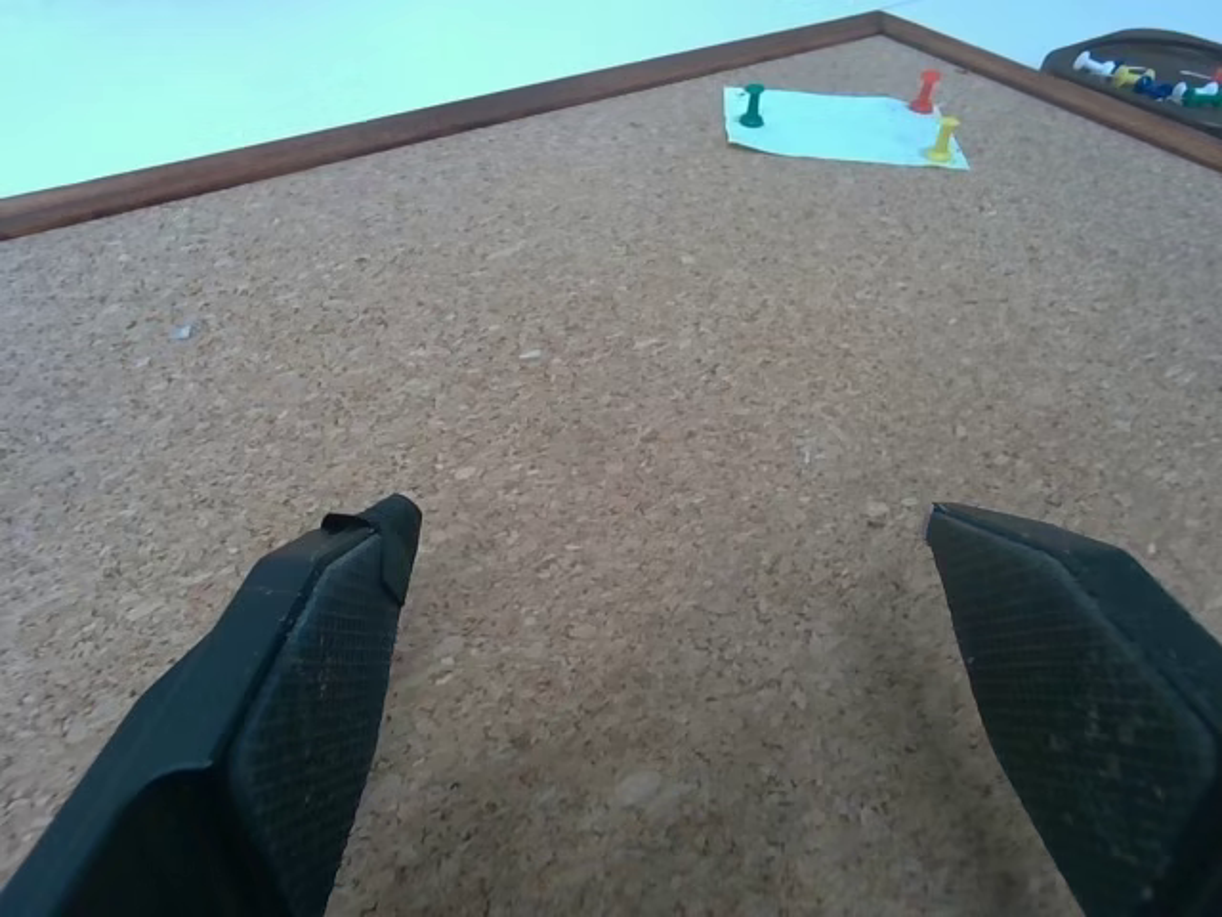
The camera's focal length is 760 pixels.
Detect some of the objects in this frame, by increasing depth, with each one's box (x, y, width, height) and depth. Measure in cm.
1. cork board: [0, 38, 1222, 877], 15.2 cm
2. yellow push pin: [924, 117, 36, 47], 23.7 cm
3. light blue paper: [724, 88, 244, 82], 24.9 cm
4. yellow push pin: [1111, 65, 44, 23], 29.0 cm
5. dark tray: [1041, 29, 181, 109], 31.1 cm

